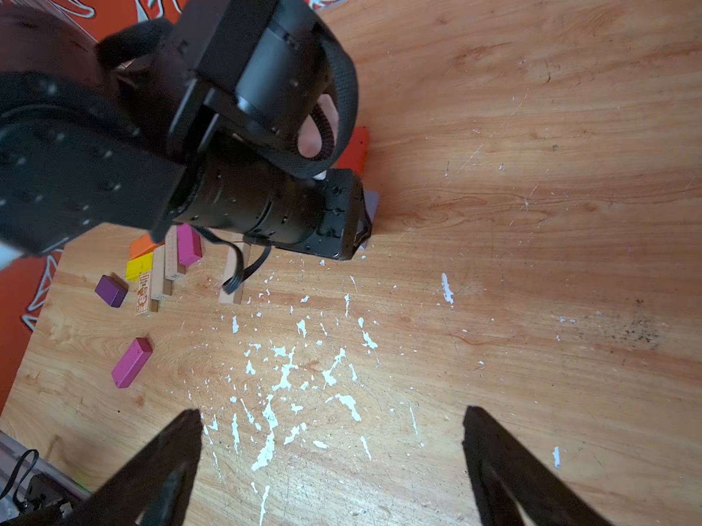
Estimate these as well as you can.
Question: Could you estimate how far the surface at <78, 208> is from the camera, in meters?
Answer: 0.107 m

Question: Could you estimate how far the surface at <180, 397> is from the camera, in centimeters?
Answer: 36.8 cm

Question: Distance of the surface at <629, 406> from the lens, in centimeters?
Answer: 23.0 cm

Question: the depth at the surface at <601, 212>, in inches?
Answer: 10.5 in

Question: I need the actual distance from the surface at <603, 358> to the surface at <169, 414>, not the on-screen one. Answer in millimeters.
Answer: 459 mm

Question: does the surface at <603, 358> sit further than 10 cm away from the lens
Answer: yes

